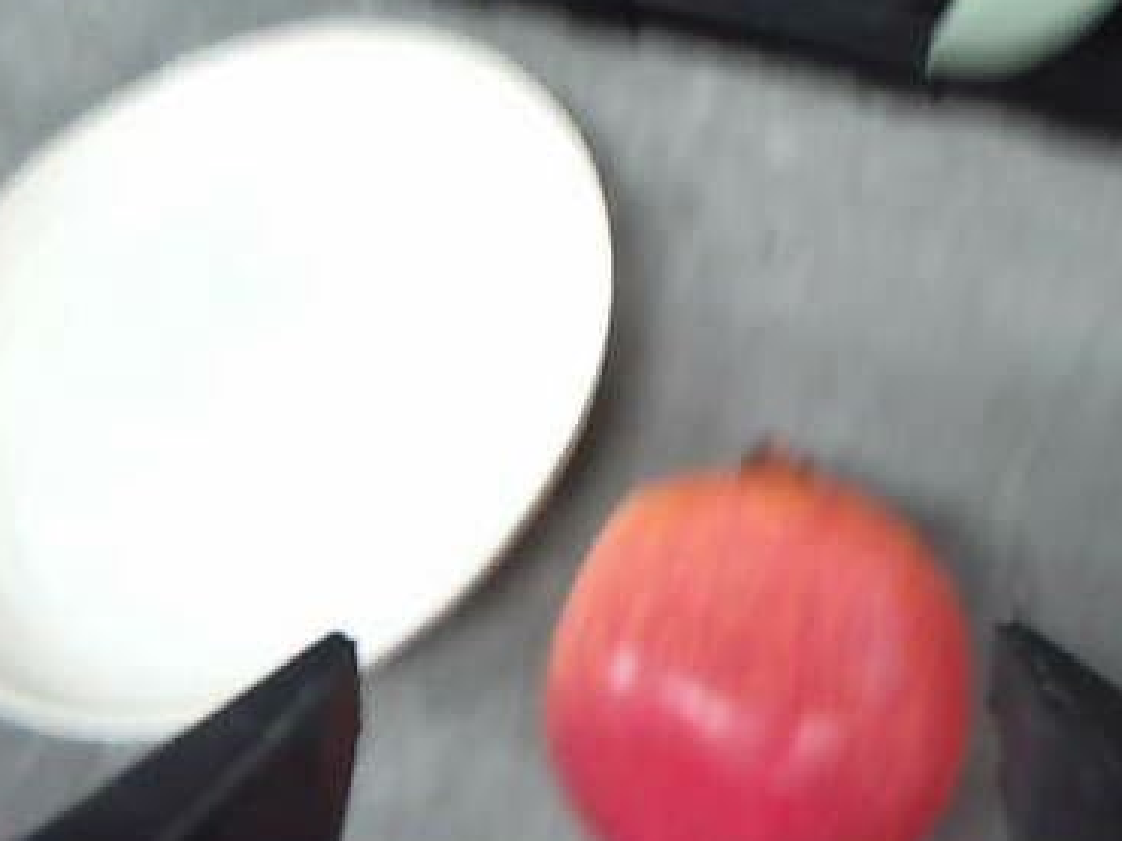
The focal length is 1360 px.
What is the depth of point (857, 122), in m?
0.360
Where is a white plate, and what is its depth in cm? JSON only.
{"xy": [249, 367], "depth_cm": 37.1}
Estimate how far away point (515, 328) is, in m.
0.347
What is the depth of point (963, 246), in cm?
33.2
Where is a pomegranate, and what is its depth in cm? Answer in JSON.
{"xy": [763, 685], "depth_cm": 21.8}
